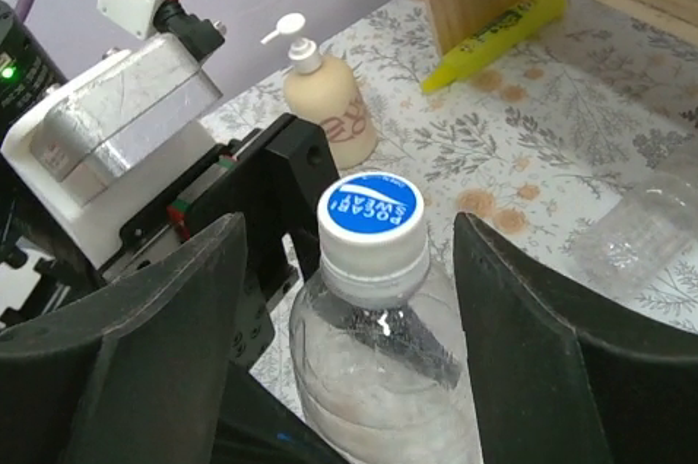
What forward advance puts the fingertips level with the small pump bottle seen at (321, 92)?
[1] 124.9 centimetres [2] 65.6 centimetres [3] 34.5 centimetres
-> 3
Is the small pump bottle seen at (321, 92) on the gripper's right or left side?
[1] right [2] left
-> 2
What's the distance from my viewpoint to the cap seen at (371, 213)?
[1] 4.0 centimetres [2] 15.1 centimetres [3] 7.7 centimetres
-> 2
